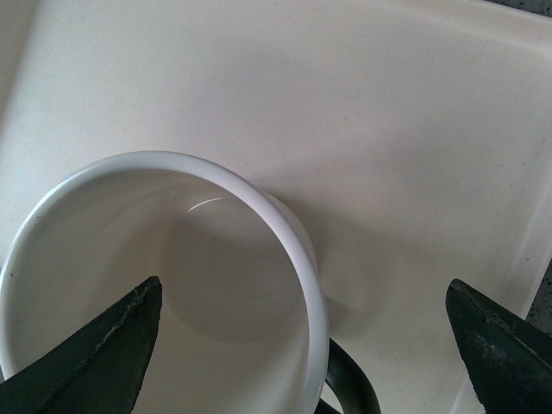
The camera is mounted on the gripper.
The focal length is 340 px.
[INFO] the mug from gripper fingertips: 8.6 cm
